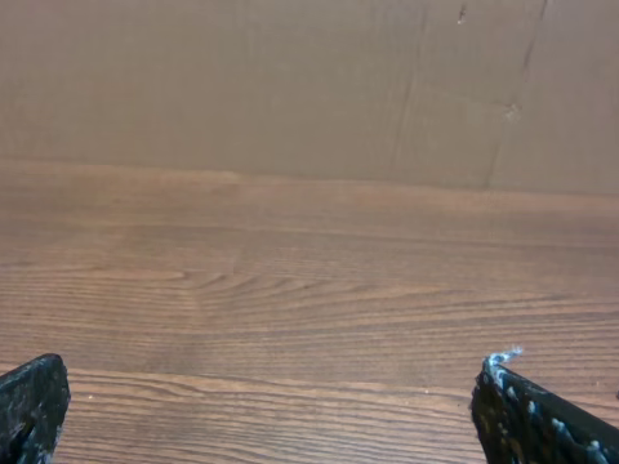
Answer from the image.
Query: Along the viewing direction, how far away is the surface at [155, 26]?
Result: roughly 51.4 centimeters
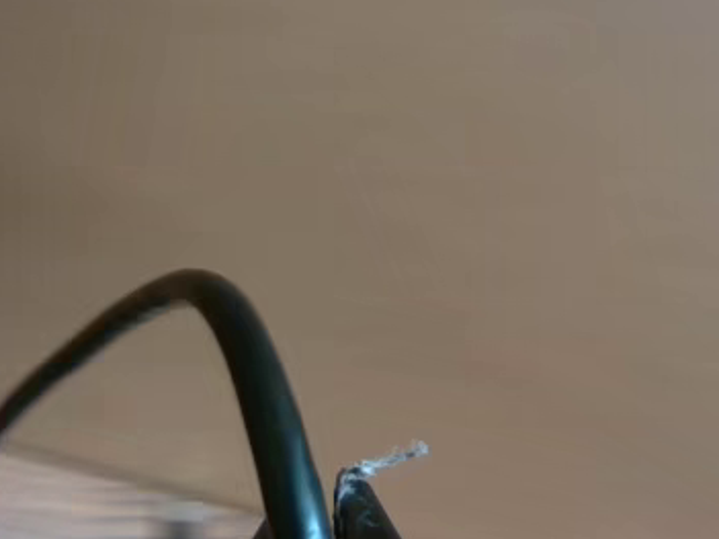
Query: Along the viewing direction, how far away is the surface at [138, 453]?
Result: roughly 35.5 centimeters
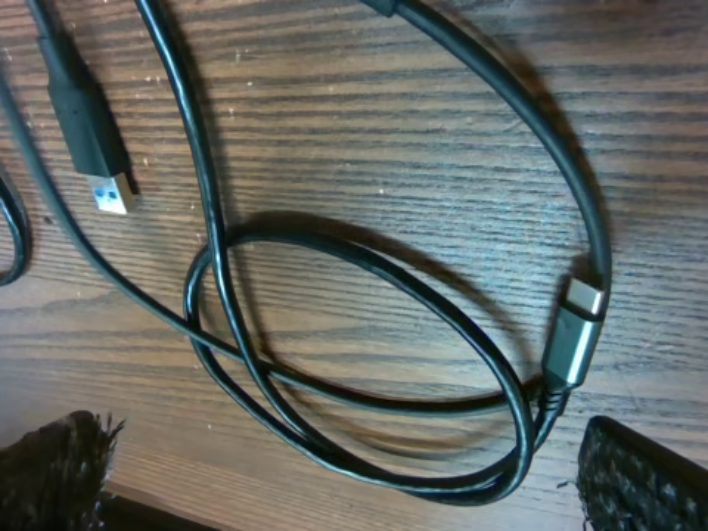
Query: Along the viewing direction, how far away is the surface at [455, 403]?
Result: roughly 15.7 centimeters
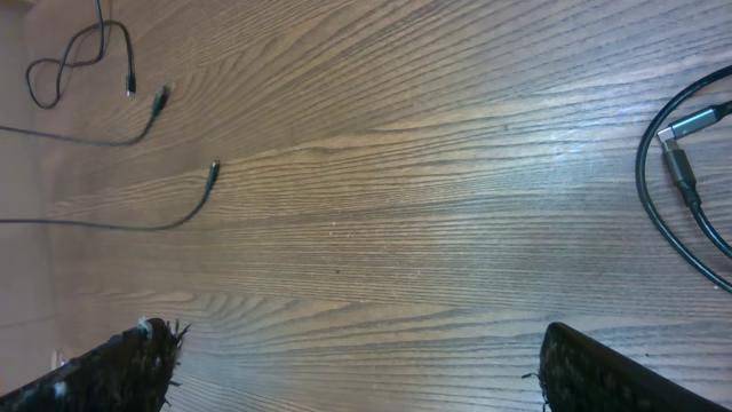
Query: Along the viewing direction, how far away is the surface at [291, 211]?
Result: roughly 39.8 centimeters
